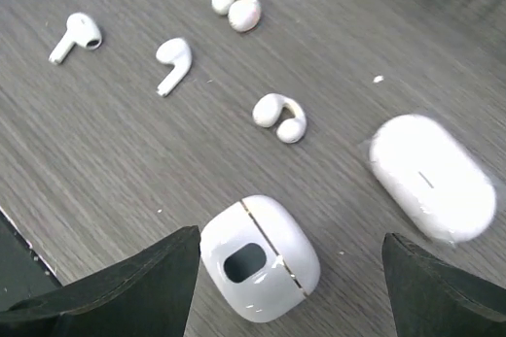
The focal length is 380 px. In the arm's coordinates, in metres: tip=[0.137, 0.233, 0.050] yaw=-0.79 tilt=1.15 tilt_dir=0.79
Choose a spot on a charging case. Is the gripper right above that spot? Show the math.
Charging case: pixel (259, 256)
Spot straight below the gripper: (290, 248)
Error right in the picture ~ -0.013 m
Error up in the picture ~ -0.004 m
Picture right, in the arm's axes = (cos(yaw), sin(yaw)) = (cos(-0.79), sin(-0.79)) = (0.704, -0.710)
Picture up, in the arm's axes = (-sin(yaw), cos(yaw)) = (0.710, 0.704)
Move = error right * picture right + error up * picture up = -0.013 * (0.704, -0.710) + (-0.004) * (0.710, 0.704) = (-0.012, 0.006) m
Goal = tip + move = (0.137, 0.233) + (-0.012, 0.006) = (0.125, 0.239) m
Distance to move = sqrt((-0.012)**2 + 0.006**2) = 0.013 m
Lined up (within 0.02 m)? 0.013 < 0.02, so yes
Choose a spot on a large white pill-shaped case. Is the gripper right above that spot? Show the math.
Large white pill-shaped case: pixel (429, 174)
Spot straight below the gripper: (290, 248)
Error right in the picture ~ 0.061 m
Error up in the picture ~ 0.032 m
Picture right, in the arm's axes = (cos(yaw), sin(yaw)) = (cos(-0.79), sin(-0.79)) = (0.704, -0.710)
Picture up, in the arm's axes = (-sin(yaw), cos(yaw)) = (0.710, 0.704)
Move = error right * picture right + error up * picture up = 0.061 * (0.704, -0.710) + 0.032 * (0.710, 0.704) = (0.066, -0.021) m
Goal = tip + move = (0.137, 0.233) + (0.066, -0.021) = (0.203, 0.212) m
Distance to move = sqrt(0.066**2 + (-0.021)**2) = 0.069 m
Lined up (within 0.02 m)? 0.069 >= 0.02, so no
